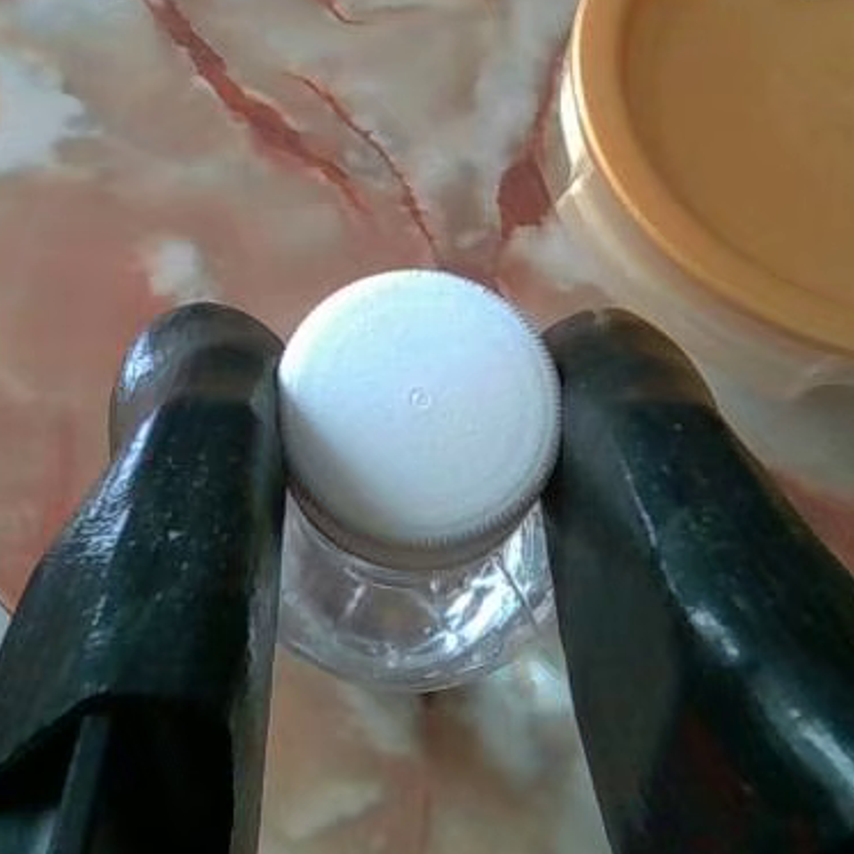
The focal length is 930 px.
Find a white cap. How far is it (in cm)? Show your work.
Location: (420, 388)
Endpoints: (418, 271), (418, 566)
Span in pixels = 566 − 271 = 295 px
Actual span ≈ 2.9 cm
Depth = focal length × actual span / span in pixels = 930 × 2.9 / 295 = 9.1 cm
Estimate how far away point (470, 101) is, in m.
0.25
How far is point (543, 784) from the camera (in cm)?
18.8
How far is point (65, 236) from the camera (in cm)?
24.3
